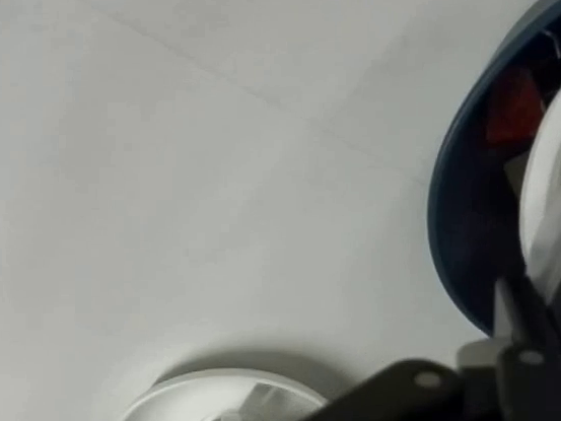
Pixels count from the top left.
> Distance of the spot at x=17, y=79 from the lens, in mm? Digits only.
285
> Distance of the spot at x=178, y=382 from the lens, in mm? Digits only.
373
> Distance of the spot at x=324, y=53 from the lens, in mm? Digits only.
273
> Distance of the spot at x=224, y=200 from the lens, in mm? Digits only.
317
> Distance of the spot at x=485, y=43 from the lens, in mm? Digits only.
267
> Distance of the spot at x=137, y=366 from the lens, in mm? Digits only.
385
